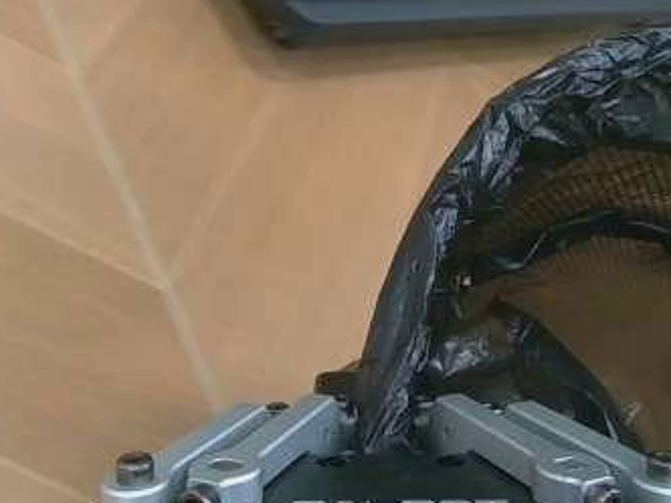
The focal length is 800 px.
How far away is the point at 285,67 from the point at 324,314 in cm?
25.0

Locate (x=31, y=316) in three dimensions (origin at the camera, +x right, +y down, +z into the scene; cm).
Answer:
(-17.7, 3.7, 46.6)

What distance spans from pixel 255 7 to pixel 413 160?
0.206m

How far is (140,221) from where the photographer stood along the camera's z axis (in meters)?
0.537

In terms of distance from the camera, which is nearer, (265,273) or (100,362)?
(100,362)

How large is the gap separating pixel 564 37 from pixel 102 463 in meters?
0.729

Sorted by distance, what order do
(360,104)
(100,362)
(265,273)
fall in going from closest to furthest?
(100,362)
(265,273)
(360,104)

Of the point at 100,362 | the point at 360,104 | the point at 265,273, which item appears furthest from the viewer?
the point at 360,104

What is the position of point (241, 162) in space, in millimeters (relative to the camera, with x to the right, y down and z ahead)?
(-72, -68, 605)

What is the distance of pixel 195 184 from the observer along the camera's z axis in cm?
57.5

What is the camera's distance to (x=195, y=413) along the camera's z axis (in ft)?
1.554

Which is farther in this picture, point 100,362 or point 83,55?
point 83,55

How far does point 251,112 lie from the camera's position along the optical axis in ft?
2.107

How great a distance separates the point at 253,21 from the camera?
2.335ft

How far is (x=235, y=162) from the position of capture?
602mm

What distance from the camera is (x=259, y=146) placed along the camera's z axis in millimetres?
624

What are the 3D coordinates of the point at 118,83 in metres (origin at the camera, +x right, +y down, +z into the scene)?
(-0.166, -0.128, 0.600)

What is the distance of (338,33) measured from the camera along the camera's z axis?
625 mm

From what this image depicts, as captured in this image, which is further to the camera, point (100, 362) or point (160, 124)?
point (160, 124)

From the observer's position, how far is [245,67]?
2.203ft

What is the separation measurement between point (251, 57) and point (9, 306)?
0.317 m

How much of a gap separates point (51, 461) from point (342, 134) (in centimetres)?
36.0

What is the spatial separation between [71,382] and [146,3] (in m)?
0.356
